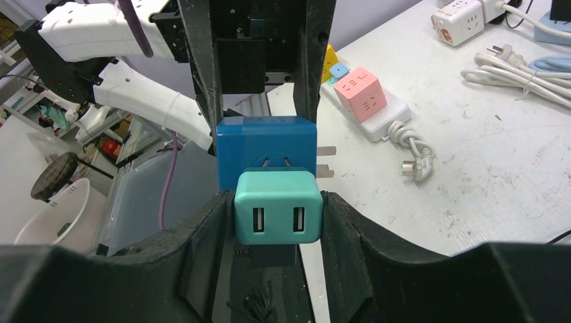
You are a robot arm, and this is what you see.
<question>If I want to set a napkin beside the teal plug seen at column 278, row 200 on the side away from the white plug seen at column 458, row 19, which side of the teal plug seen at column 278, row 200 is that in the image, right or left?</question>
<answer>Left</answer>
<question>If the camera fired its flash, would the white plug seen at column 458, row 19 catch less of that light than the teal plug seen at column 278, row 200?</question>
<answer>Yes</answer>
<question>To nest the white plug seen at column 458, row 19 onto the teal plug seen at column 278, row 200, which horizontal direction must the white plug seen at column 458, row 19 move as the camera sees it: left or right?</question>
<answer>Left</answer>
<question>Which of the teal plug seen at column 278, row 200 or the white plug seen at column 458, row 19 could the wrist camera touch with a shorter straight move?</question>
<answer>The teal plug</answer>
